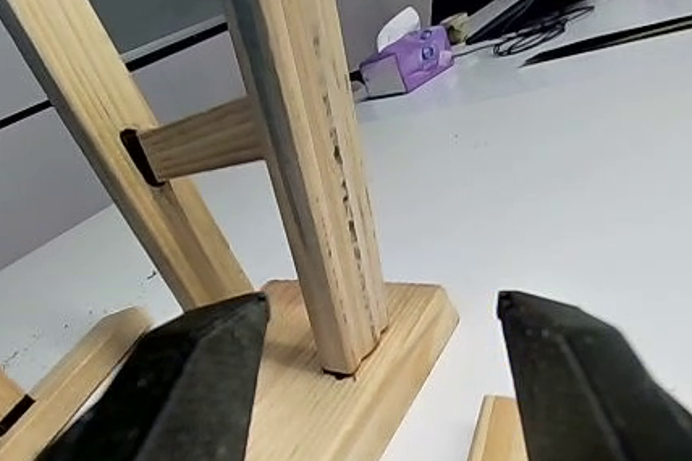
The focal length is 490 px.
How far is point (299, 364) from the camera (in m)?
0.233
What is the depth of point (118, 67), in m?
0.239
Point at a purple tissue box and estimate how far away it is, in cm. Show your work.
Location: (411, 62)
Edges: (368, 87), (448, 39)
Apparent span = sqrt((448 - 368)^2 + (87 - 39)^2) = 93 px
Actual span ≈ 14.1 cm
Depth = focal length * actual span / apparent span = 490 * 14.1 / 93 = 74.3 cm
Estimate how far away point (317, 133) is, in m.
0.166
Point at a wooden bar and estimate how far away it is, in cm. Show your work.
Location: (41, 2)
Edges: (78, 139), (144, 102)
Apparent span = sqrt((144 - 78)^2 + (139 - 102)^2) = 76 px
Actual span ≈ 3.5 cm
Depth = focal length * actual span / apparent span = 490 * 3.5 / 76 = 22.6 cm
